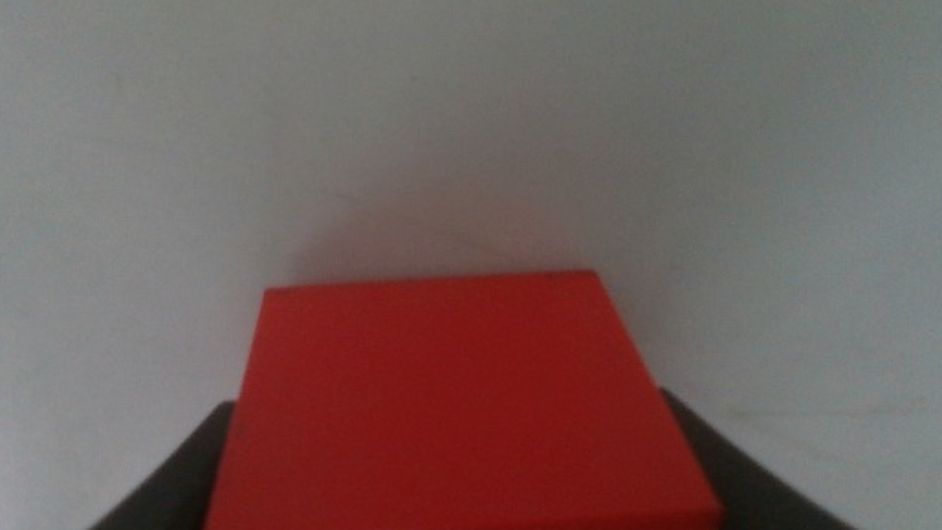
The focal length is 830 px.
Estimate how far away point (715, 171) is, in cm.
12.3
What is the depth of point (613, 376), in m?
0.104
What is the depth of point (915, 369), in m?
0.137
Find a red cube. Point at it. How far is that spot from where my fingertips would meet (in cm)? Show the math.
Where the fingertips would meet: pixel (462, 453), depth ≈ 11.9 cm
Red cube: pixel (457, 448), depth ≈ 9.2 cm
Ahead = object depth - fingertip depth = 9.2 - 11.9 = -2.7 cm
Right of the fingertips ≈ -0.1 cm
Down from the fingertips ≈ -0.7 cm
Straight-line distance = √(ahead² + right² + down²) = √((-2.7)² + (-0.1)² + (-0.7)²) = 2.8 cm
